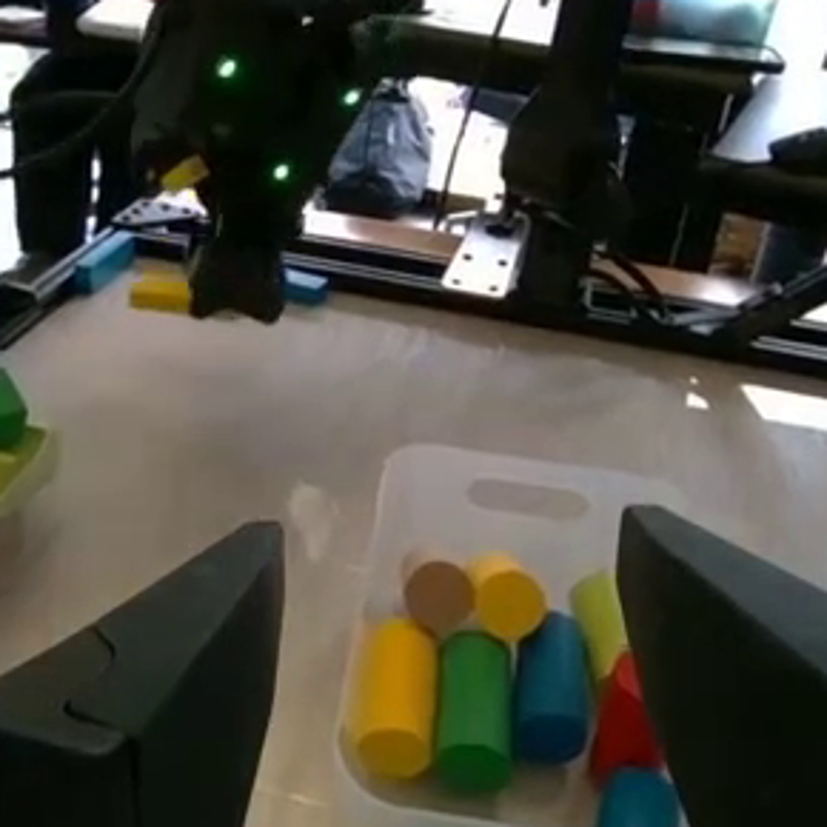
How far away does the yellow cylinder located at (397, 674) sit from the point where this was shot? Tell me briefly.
Maybe 37.4 centimeters.
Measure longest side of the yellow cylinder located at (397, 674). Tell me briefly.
Probably 6.3 centimeters.
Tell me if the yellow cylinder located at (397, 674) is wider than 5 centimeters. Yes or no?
no
